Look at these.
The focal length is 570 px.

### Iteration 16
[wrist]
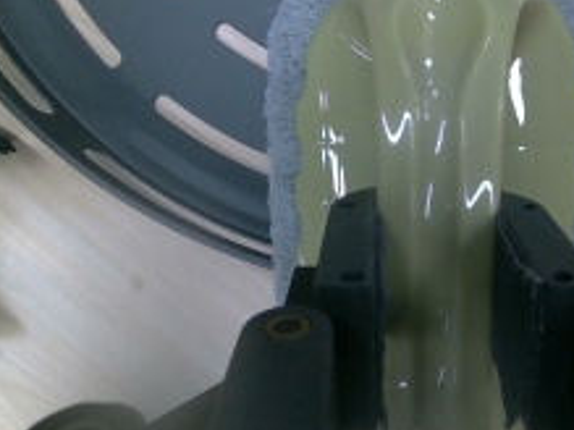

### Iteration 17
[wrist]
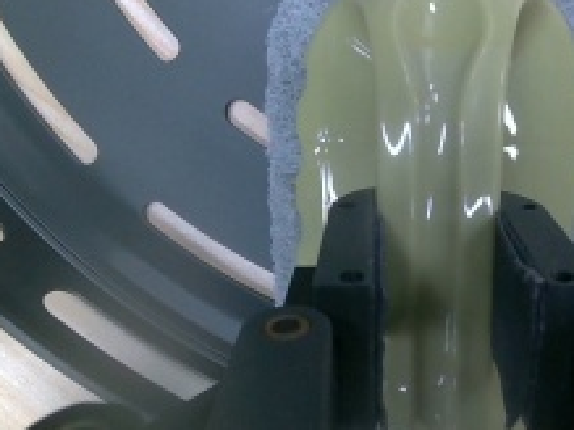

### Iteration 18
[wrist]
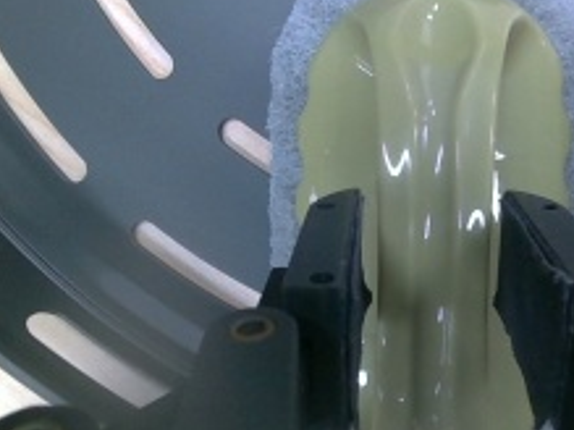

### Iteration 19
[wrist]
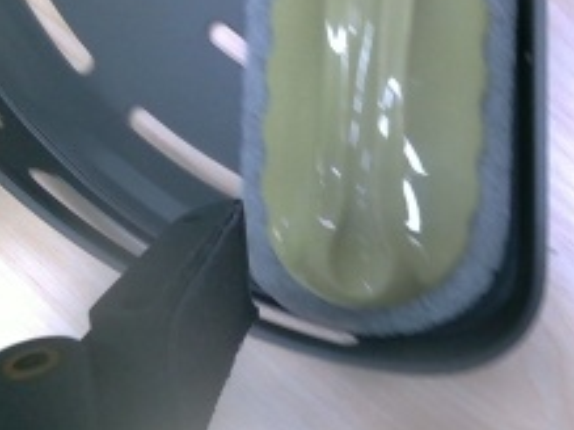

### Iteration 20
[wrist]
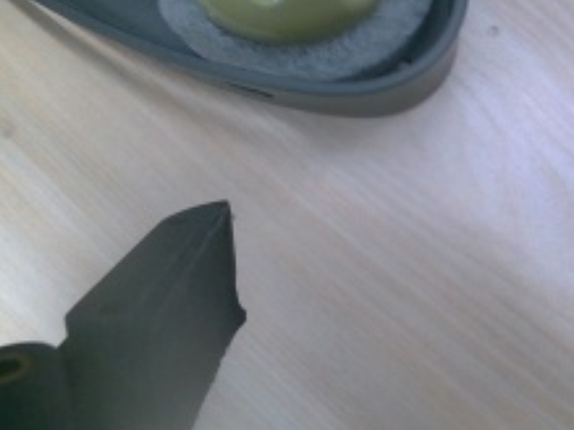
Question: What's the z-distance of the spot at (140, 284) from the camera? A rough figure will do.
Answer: 3 inches

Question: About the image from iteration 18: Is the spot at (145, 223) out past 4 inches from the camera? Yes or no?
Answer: yes

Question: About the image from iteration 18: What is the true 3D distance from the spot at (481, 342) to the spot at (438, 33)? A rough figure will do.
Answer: 2 inches

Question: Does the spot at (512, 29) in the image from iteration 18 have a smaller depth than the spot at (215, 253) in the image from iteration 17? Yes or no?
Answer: yes

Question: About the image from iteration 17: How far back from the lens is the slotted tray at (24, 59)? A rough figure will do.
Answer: 7 inches

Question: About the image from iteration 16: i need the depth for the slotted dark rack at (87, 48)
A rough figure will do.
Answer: 10 inches

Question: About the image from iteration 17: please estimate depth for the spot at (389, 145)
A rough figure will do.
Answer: 4 inches

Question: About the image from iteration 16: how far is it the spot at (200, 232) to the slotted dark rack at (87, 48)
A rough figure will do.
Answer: 4 inches

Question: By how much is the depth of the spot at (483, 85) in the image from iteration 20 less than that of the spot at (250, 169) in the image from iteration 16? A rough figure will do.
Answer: 3 inches

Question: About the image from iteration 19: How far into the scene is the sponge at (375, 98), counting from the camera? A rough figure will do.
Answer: 6 inches

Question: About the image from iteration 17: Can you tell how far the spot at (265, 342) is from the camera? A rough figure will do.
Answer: 3 inches

